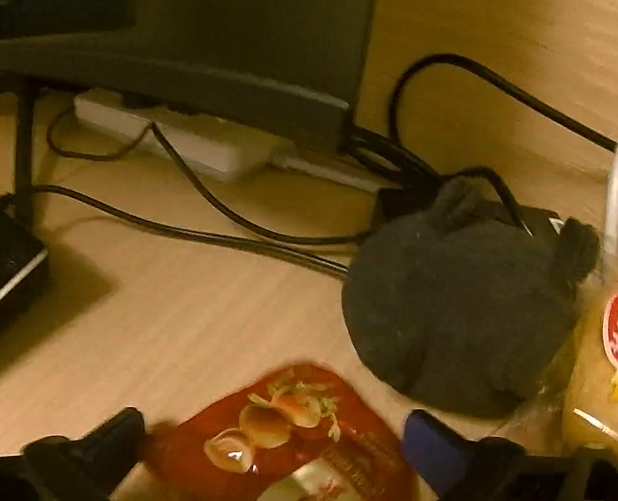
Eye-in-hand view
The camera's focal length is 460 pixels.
Which has the larger depth value, point (291, 397) or point (132, 232)?
Point (132, 232) sits farther back.

Is point (142, 287) more distant from the camera than 34cm? Yes or no?
No.

Less than 8.1cm between the lens and point (38, 70)? Yes or no?
No.

Which is further off, point (594, 51) or point (538, 286)?
The farther one is point (594, 51).

So how far away from us is point (203, 278) in this picture?
About 21.4cm from the camera.

How far does point (132, 232) sit from point (203, 278)?
It comes to 5.6cm.

Point (291, 397) and point (142, 287): distance?
I get 10.8cm.

So how far is point (38, 70) from point (538, 286)?
Roughly 24.2cm in a straight line.

